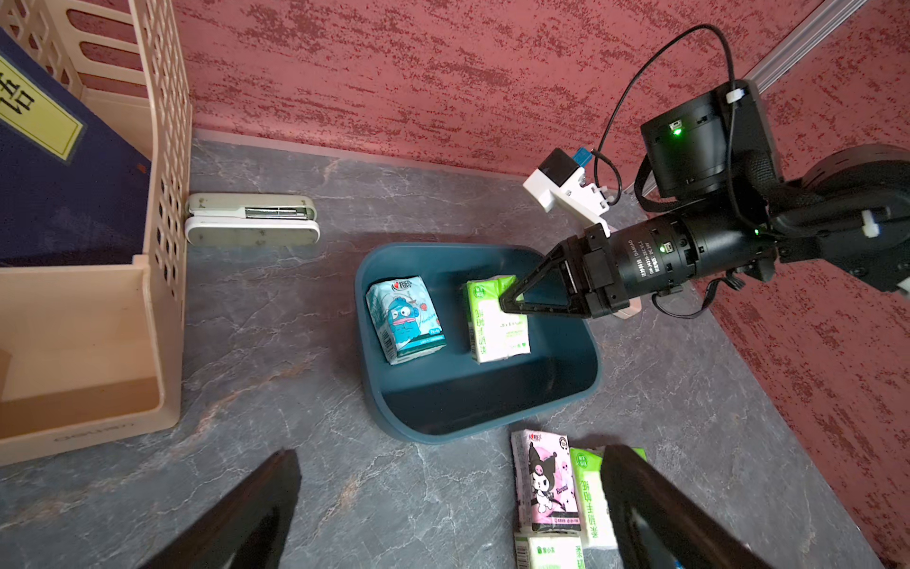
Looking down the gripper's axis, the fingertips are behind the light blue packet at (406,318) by 18.5 centimeters.
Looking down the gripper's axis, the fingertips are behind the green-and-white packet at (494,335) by 19.2 centimeters.
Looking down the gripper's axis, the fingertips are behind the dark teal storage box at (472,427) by 10.2 centimeters.
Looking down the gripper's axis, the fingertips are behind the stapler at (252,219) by 21.9 centimeters.
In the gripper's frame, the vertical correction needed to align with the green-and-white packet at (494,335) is 9.5 centimeters down.
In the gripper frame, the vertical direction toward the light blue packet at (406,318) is down.
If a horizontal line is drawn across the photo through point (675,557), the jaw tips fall above it.
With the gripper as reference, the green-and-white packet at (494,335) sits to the right.
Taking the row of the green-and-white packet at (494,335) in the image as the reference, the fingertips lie below it.
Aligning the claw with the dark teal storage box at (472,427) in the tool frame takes 1.6 centimeters to the right and 10.7 centimeters down.
